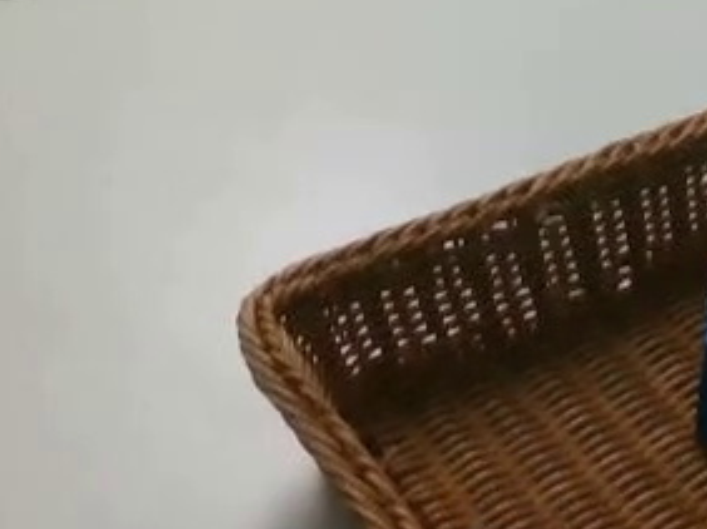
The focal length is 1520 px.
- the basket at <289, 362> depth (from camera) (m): 0.541
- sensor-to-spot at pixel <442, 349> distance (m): 0.614
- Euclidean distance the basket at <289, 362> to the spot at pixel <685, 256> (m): 0.207
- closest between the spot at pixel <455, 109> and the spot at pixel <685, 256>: spot at pixel <685, 256>
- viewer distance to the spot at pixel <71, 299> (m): 0.671
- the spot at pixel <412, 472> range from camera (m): 0.573
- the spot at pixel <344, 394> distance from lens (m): 0.597
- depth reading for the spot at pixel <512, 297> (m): 0.622
